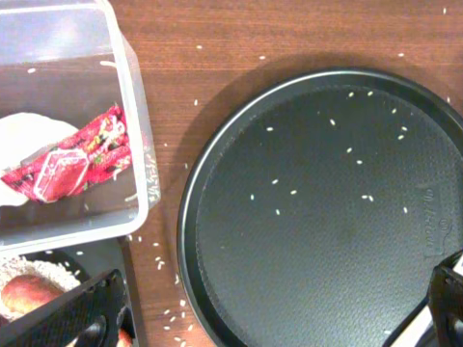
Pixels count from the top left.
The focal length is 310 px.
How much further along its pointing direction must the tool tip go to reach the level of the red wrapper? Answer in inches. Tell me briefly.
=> It's 8.5 inches.
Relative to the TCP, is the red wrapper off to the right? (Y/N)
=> N
